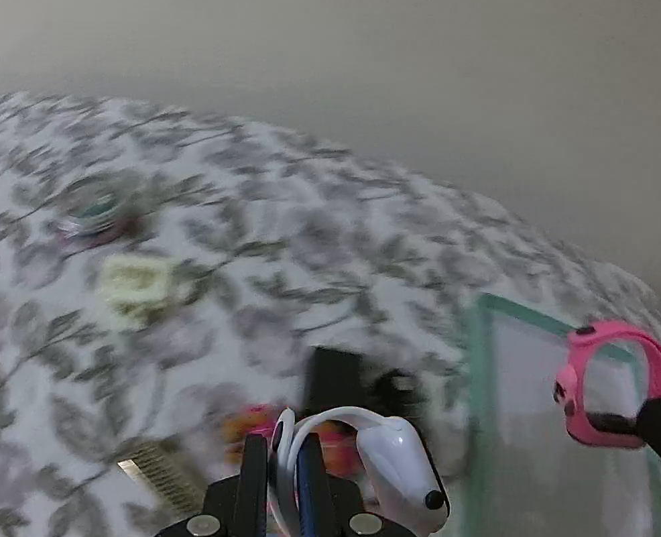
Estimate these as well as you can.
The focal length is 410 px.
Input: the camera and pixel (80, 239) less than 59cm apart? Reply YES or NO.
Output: YES
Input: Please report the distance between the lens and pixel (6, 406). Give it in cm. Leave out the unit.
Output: 19.8
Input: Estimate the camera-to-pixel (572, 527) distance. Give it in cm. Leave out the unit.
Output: 23.4
